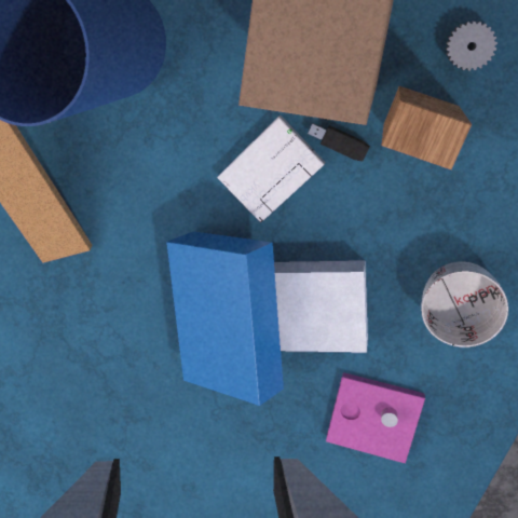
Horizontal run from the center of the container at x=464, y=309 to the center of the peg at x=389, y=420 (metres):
0.120 m
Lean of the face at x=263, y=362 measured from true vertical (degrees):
27°
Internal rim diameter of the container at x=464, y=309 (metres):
0.059 m
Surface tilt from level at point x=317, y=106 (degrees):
0°
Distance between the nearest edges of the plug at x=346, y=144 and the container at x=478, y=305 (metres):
0.104 m
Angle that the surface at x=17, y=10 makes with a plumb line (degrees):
0°
